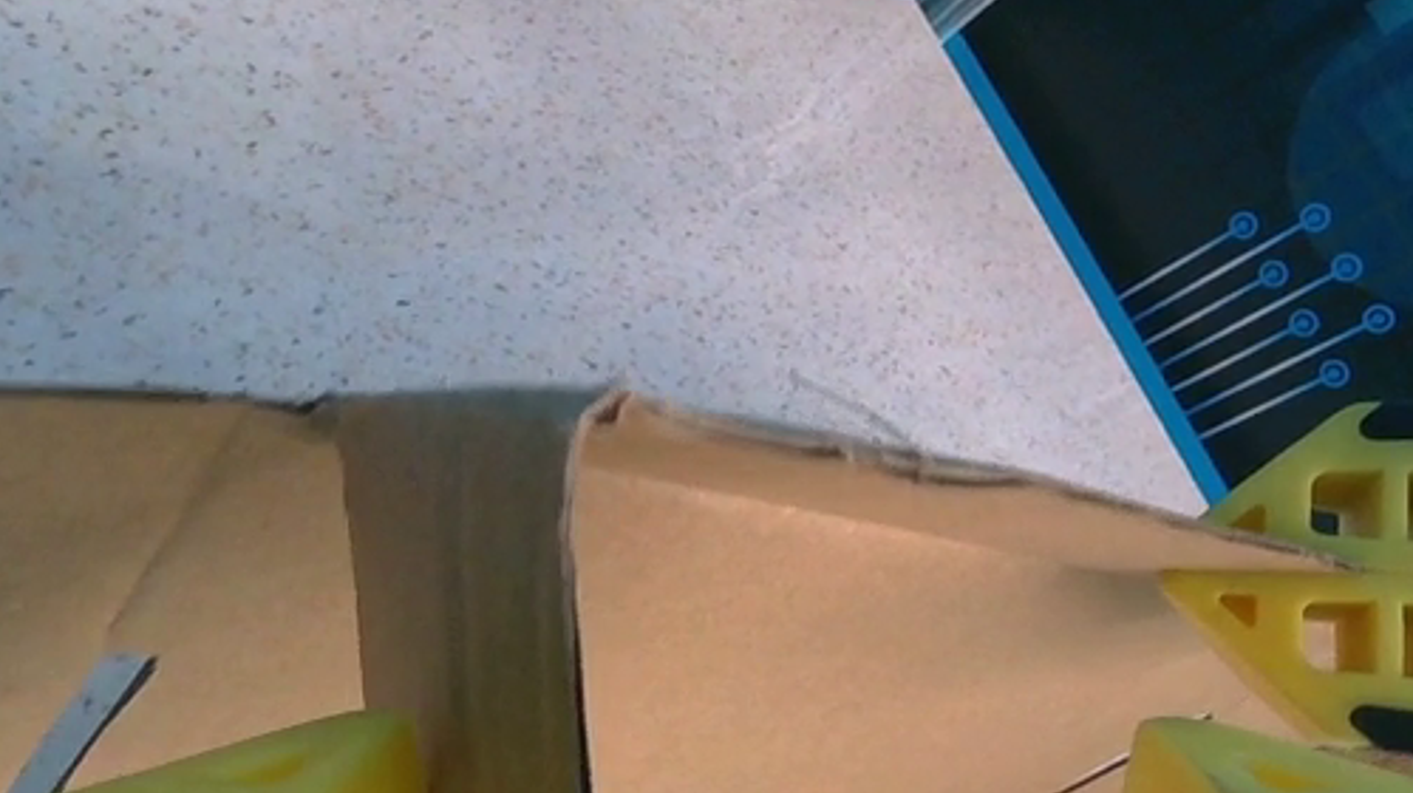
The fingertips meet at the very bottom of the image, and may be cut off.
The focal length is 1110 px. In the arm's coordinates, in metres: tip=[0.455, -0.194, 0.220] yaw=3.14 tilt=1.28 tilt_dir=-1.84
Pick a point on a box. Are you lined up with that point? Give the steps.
Box: at (479, 652)
Going straight down, the gripper lands: below the image
Offset right in the image ≈ -0.027 m
Offset up in the image ≈ 0.003 m
Image right, in the arm's axes = (cos(yaw), sin(yaw)) = (cos(3.14), sin(3.14)) = (-1.000, 0.002)
Image up, in the arm's axes = (-sin(yaw), cos(yaw)) = (-0.002, -1.000)
Move = offset right × image right + offset up × image up = -0.027 × (-1.000, 0.002) + 0.003 × (-0.002, -1.000) = (0.027, -0.003) m
Target = tip + move = (0.455, -0.194) + (0.027, -0.003) = (0.482, -0.197) m
Distance to move = √(0.027² + (-0.003)²) = 0.027 m
Lined up (within 0.02 m)? 0.027 ≥ 0.02, so no
